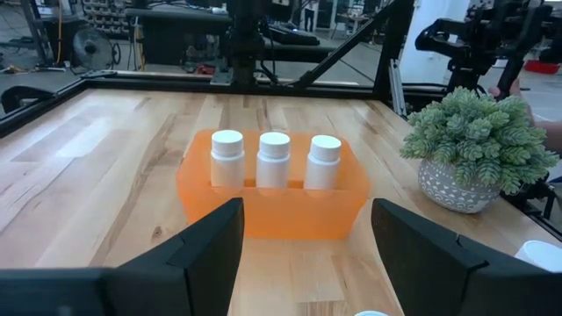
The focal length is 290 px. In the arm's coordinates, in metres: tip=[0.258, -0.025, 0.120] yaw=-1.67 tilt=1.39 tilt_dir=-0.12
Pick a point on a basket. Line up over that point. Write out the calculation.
Basket: at (273, 206)
Going straight down, the gripper lands: below the image
Offset right in the image ≈ -0.010 m
Offset up in the image ≈ 0.124 m
Image right, in the arm's axes = (cos(yaw), sin(yaw)) = (cos(-1.67), sin(-1.67)) = (-0.099, -0.995)
Image up, in the arm's axes = (-sin(yaw), cos(yaw)) = (0.995, -0.099)
Move = offset right · image right + offset up · image up = -0.010 · (-0.099, -0.995) + 0.124 · (0.995, -0.099) = (0.124, -0.002) m
Target = tip + move = (0.258, -0.025) + (0.124, -0.002) = (0.382, -0.027) m
Length of the move = √(0.124² + (-0.002)²) = 0.124 m
Lined up already (within 0.02 m)? 0.124 ≥ 0.02, so no
